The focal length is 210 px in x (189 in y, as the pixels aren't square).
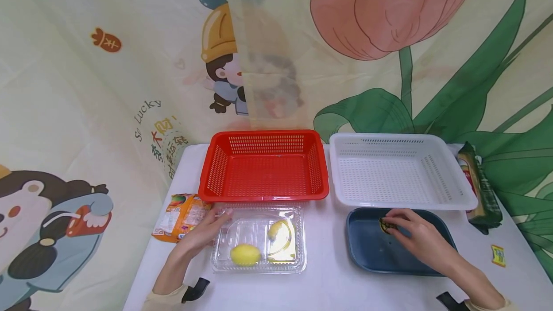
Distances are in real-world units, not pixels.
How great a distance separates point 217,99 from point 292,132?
10.11 inches

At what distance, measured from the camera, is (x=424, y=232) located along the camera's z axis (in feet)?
1.304

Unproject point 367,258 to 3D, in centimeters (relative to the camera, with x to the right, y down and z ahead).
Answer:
(22.9, 28.6, 52.2)

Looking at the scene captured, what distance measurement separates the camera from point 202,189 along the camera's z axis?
21.99 inches

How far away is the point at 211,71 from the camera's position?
0.548m

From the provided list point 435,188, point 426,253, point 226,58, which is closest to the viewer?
point 426,253

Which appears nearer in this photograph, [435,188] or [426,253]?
[426,253]

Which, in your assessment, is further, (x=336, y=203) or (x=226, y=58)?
(x=336, y=203)

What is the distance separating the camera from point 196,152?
0.769 meters

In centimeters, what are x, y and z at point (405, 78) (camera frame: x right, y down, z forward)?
(32.8, -21.6, 52.5)

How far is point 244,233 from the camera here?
0.585 metres

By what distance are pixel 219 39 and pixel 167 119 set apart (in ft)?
1.329

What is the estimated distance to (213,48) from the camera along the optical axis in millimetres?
498

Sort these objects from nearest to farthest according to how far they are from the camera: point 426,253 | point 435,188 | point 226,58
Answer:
point 426,253 → point 226,58 → point 435,188

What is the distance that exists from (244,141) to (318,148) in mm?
254

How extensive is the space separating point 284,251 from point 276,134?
38.6 centimetres

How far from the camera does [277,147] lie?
0.735m

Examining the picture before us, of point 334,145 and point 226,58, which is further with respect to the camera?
point 334,145

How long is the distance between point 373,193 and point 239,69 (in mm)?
553

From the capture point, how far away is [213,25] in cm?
45.8

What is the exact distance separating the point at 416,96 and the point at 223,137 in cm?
58.5

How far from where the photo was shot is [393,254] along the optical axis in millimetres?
519

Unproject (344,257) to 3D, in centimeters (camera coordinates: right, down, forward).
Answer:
(17.3, 28.9, 52.9)
